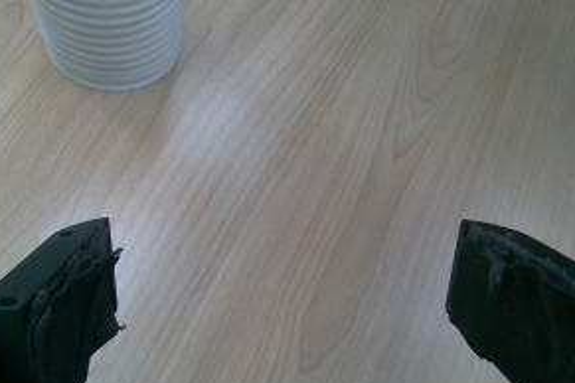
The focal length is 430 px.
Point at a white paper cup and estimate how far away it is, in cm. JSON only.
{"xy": [111, 38], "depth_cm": 18.8}
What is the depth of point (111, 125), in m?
0.212
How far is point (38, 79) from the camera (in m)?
0.216
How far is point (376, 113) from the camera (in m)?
0.239
